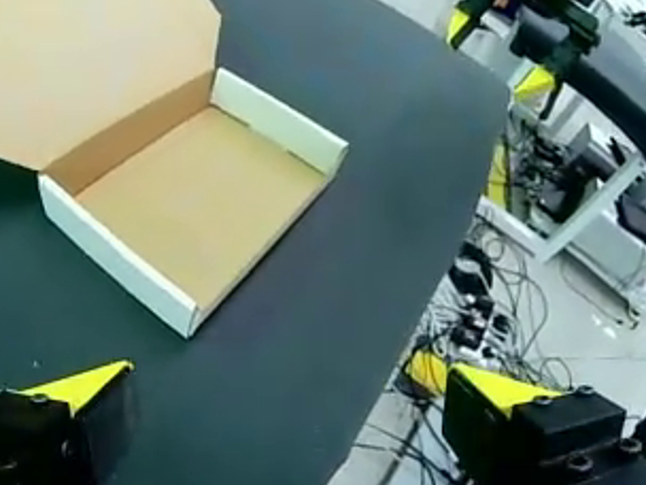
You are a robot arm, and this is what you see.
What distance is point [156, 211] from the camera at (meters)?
0.309 meters from the camera.
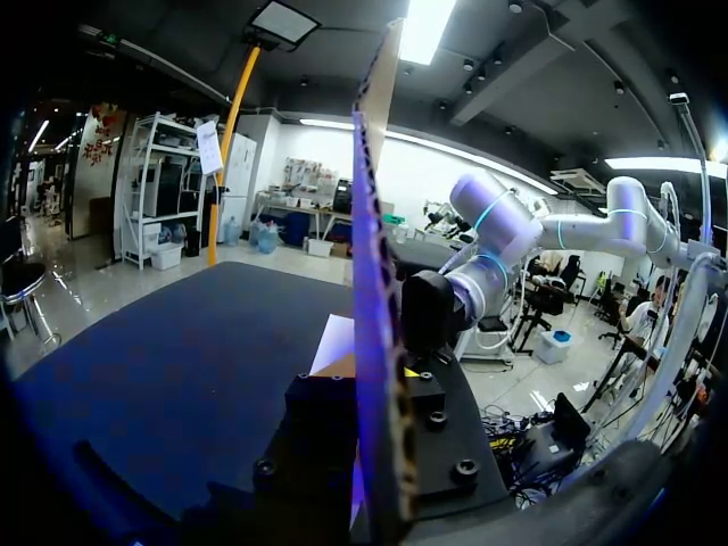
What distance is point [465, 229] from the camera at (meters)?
1.411 meters from the camera.
